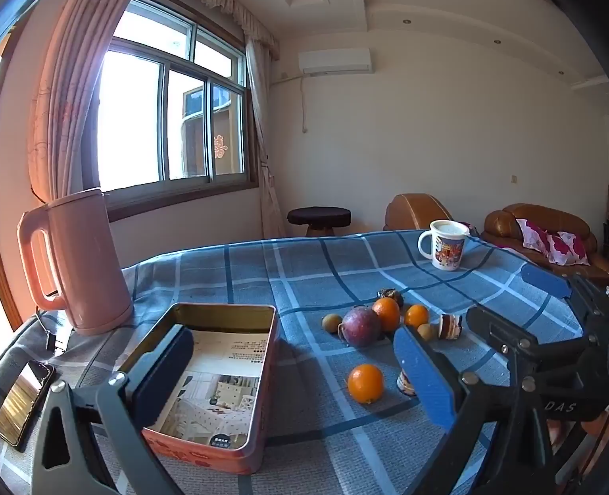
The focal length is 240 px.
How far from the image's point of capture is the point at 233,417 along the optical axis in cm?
18.0

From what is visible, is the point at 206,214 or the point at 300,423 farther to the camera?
the point at 206,214

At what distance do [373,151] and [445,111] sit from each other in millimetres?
991

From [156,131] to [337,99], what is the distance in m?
1.891

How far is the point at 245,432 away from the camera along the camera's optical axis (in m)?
0.164

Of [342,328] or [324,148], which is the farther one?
[324,148]

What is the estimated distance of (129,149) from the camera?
1.040 metres

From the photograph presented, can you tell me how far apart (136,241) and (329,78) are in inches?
97.36

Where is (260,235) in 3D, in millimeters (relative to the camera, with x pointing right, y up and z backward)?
(-471, 130, -2596)

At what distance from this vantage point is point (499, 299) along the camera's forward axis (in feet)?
1.151

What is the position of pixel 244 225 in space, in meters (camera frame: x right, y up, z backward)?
(-0.571, 0.210, -2.253)

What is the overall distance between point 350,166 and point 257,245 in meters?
2.225

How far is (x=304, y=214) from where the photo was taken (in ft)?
7.312

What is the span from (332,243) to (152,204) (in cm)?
114.2

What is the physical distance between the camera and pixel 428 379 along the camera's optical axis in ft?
0.245

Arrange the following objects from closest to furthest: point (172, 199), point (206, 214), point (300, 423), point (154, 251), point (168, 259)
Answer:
point (300, 423) → point (168, 259) → point (154, 251) → point (172, 199) → point (206, 214)

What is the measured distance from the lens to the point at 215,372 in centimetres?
23.7

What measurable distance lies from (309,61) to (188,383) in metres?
2.904

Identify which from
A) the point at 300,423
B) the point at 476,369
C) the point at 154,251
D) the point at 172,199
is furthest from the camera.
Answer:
the point at 172,199

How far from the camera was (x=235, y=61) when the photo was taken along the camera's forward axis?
6.516 feet

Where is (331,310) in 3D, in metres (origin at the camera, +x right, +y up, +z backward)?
(0.043, -0.098, -0.370)

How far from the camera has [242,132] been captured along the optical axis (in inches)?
85.68

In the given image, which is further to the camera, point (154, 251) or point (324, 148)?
point (324, 148)
